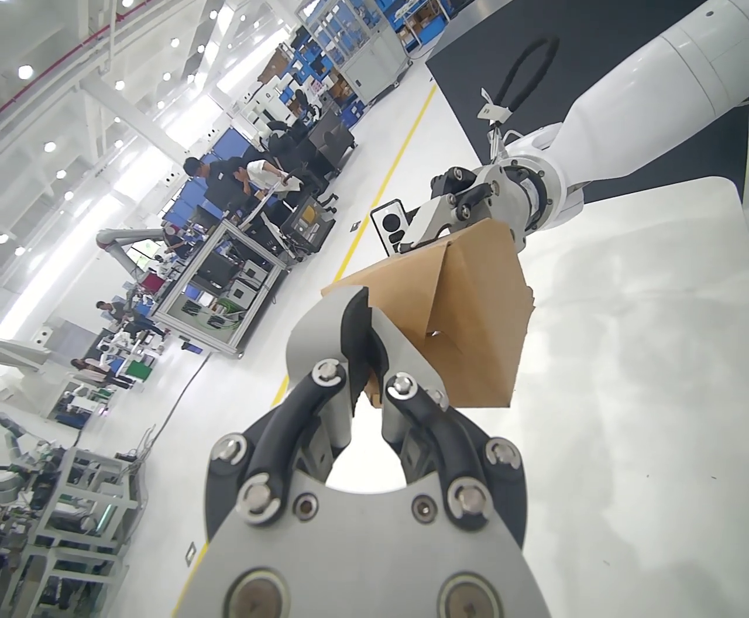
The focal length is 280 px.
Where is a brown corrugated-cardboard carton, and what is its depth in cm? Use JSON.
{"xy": [459, 297], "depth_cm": 13.9}
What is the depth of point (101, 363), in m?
6.235
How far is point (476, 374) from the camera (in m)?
0.148
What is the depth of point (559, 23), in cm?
60.8
